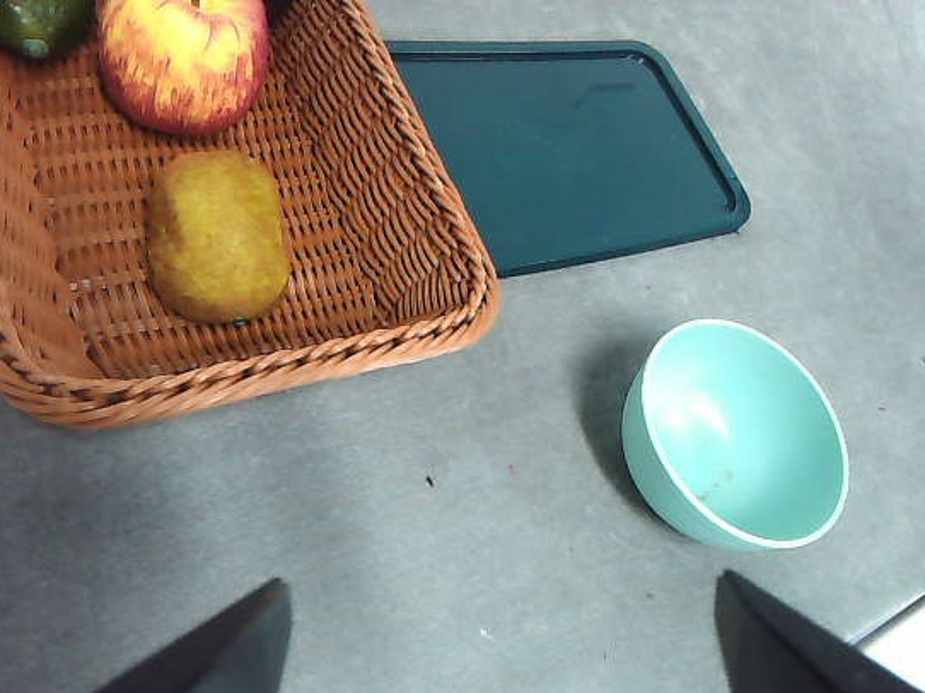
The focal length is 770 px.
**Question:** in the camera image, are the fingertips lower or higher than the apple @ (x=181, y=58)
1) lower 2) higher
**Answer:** 1

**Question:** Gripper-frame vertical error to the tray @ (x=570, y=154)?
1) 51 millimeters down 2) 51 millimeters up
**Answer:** 2

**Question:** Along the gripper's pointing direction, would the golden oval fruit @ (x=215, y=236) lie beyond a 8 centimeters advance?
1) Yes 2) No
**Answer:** 1

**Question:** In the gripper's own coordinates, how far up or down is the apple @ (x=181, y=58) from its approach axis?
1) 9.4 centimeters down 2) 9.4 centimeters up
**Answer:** 2

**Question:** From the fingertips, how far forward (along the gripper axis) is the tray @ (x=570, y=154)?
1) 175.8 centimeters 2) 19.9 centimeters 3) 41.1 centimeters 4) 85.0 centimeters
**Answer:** 3

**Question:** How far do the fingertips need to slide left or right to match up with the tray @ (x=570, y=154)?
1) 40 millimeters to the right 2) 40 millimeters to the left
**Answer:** 1

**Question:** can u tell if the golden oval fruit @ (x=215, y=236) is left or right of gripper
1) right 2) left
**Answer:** 2

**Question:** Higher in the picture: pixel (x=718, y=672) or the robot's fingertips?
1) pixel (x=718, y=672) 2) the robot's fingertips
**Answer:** 2

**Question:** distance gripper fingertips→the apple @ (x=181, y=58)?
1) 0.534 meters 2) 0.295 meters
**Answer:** 2

